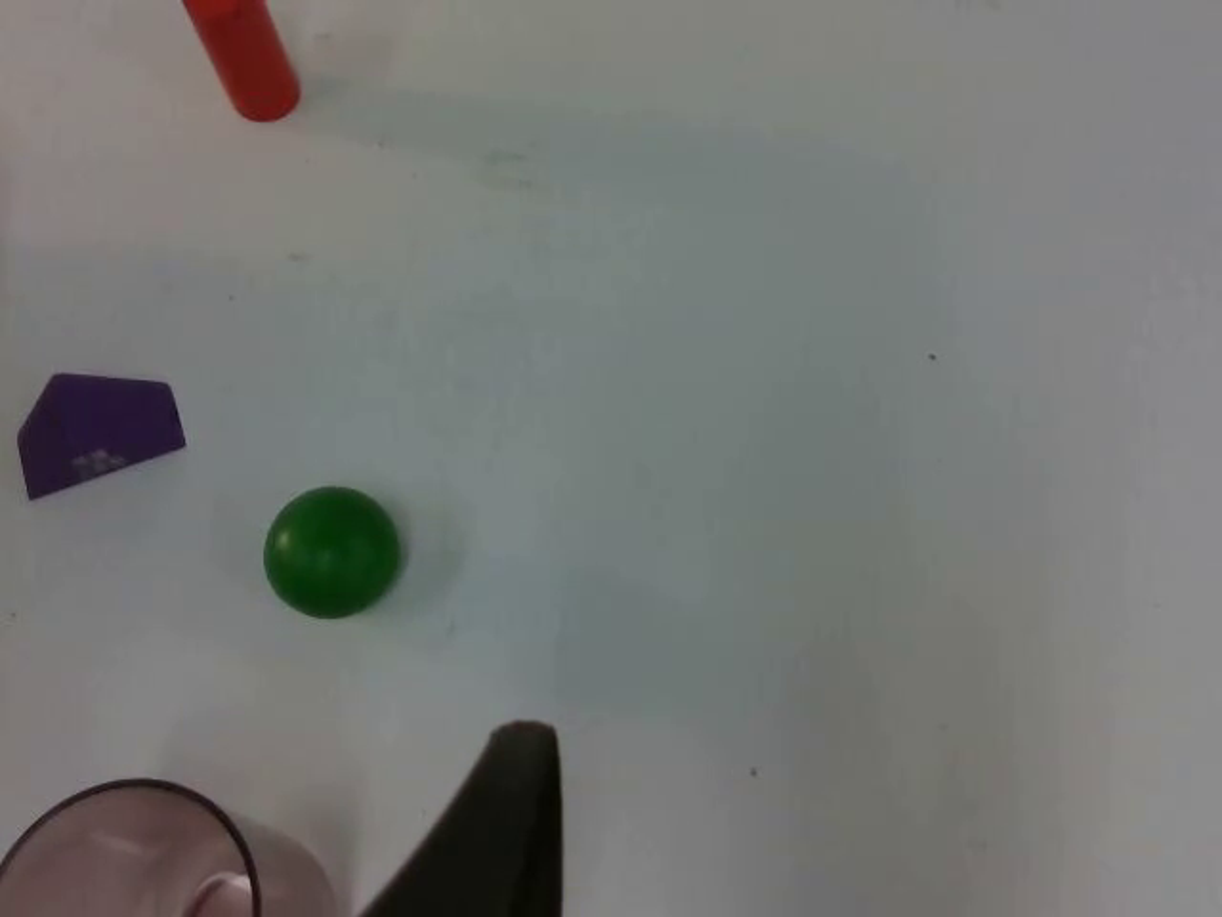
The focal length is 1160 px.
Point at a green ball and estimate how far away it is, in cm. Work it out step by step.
Location: (331, 553)
Endpoints: (284, 601), (379, 505)
Size in the image = √((379 - 284)² + (601 - 505)²) = 135 px
Actual size ≈ 4.4 cm
Distance from the camera = focal length · actual size / size in the image = 1160 · 4.4 / 135 = 37.8 cm
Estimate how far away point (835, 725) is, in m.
0.390
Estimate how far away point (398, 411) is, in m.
0.441
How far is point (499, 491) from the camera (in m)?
0.427
